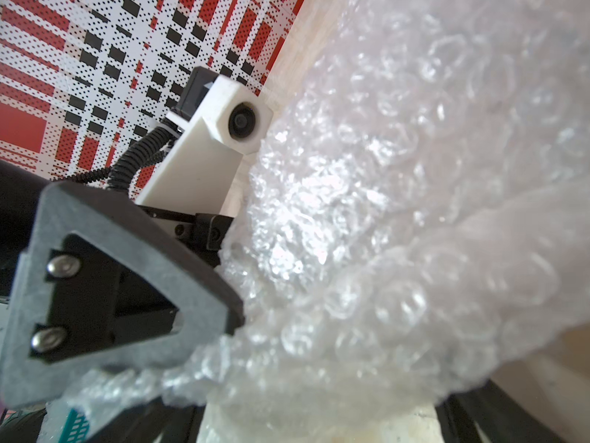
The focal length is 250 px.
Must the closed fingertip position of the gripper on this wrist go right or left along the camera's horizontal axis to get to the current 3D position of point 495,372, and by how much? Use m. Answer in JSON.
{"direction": "right", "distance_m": 0.073}

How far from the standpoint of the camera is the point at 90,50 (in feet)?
1.51

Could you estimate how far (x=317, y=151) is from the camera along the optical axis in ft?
0.23

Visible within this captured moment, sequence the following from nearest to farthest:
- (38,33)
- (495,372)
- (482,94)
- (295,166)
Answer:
(482,94)
(295,166)
(495,372)
(38,33)

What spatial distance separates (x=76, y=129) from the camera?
0.52 meters

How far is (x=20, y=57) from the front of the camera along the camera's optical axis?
17.50 inches

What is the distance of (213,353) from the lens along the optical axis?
68 mm

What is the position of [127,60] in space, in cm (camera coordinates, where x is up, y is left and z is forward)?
(27.8, 30.8, 48.1)

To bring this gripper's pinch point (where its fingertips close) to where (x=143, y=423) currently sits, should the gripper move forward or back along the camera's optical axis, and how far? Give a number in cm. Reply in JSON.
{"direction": "back", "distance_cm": 2.7}

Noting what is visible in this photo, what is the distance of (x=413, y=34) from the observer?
0.192 ft

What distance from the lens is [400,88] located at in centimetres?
5.9

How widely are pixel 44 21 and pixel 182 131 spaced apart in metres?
0.50

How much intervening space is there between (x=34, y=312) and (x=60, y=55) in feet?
1.87

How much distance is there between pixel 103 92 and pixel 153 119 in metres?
0.09

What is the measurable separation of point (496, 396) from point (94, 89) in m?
0.66

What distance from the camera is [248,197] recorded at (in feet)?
0.29

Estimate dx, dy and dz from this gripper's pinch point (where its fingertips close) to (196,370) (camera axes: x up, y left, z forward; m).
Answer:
(0.012, 0.034, -0.026)

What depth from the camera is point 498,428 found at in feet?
0.20

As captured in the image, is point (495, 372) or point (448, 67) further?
point (495, 372)

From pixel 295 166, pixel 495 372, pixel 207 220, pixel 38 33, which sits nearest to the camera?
pixel 295 166

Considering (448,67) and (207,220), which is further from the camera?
(207,220)

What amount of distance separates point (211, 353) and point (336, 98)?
73mm

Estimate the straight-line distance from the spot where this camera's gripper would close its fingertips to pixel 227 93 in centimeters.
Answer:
13.4

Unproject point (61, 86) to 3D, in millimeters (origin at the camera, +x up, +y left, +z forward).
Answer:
(227, 417, 476)

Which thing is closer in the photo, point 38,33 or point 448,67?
point 448,67

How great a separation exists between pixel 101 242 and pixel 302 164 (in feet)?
0.23

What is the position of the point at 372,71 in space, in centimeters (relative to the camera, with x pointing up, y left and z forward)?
(3.7, -2.1, 6.3)
